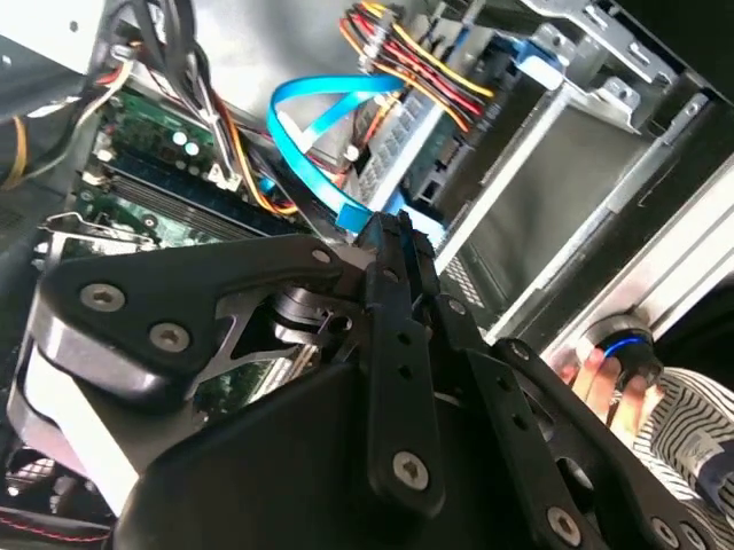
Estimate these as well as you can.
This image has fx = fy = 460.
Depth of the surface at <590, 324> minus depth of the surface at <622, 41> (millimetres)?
~299mm
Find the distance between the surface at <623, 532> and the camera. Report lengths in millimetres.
~80mm
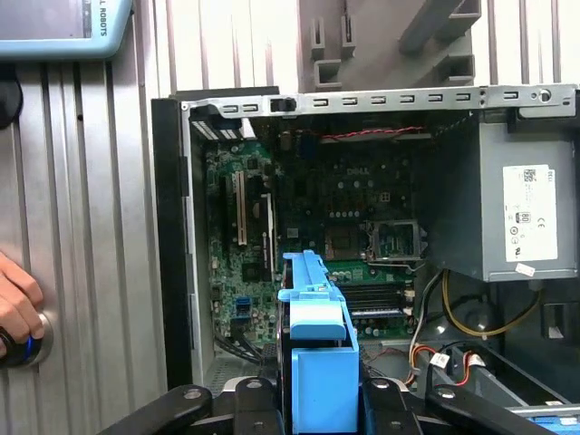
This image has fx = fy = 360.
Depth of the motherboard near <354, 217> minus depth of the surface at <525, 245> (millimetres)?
~138mm
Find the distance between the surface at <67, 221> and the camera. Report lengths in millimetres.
~449mm
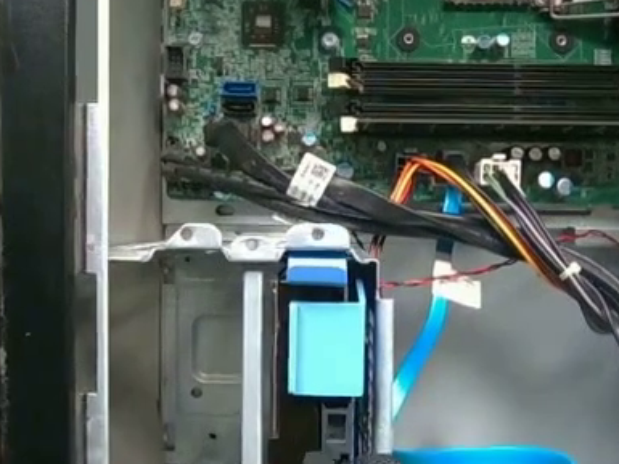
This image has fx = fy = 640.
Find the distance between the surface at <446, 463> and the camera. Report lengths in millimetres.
~239mm
